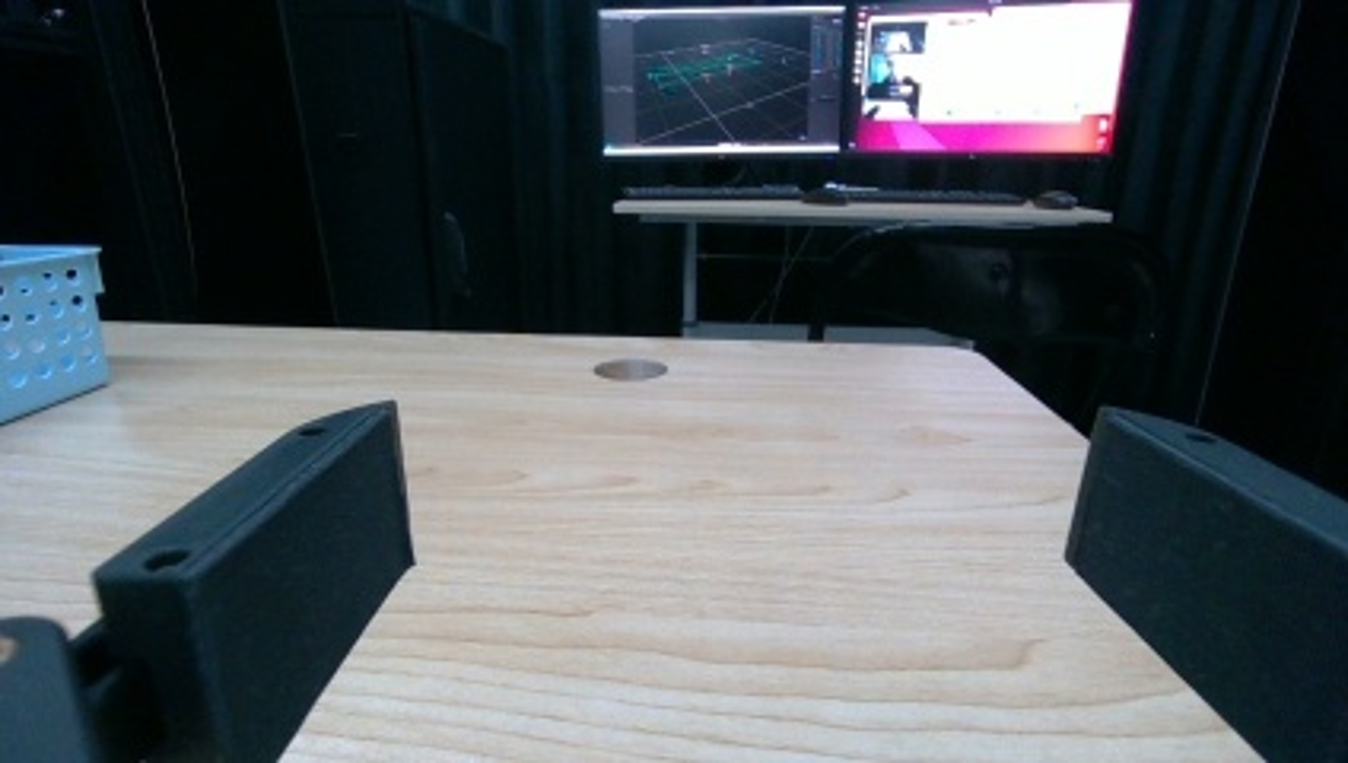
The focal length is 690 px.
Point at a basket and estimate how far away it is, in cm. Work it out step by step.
Position in the image: (49, 325)
Opposite edges: (54, 246), (54, 402)
Apparent size = 402 − 246 = 156 px
Actual size ≈ 8.8 cm
Depth = focal length × actual size ÷ apparent size = 690 × 8.8 ÷ 156 = 38.9 cm
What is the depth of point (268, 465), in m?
0.07
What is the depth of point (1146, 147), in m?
1.84
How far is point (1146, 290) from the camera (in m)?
0.82
